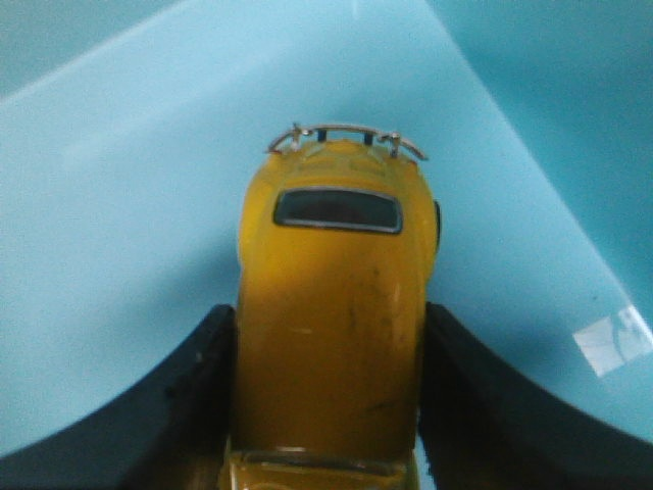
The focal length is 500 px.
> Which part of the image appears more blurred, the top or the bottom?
The bottom.
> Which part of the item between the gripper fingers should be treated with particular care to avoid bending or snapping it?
The thin rail at its end.
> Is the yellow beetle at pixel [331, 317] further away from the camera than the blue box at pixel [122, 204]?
no
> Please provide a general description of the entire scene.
A yellow toy car with a dark window and a thin rail at one end is positioned between two dark gripper fingers. Beneath and around it are smooth, light blue surfaces that resemble the inside of a bin. A small, pale, bright patch is visible on the right side.
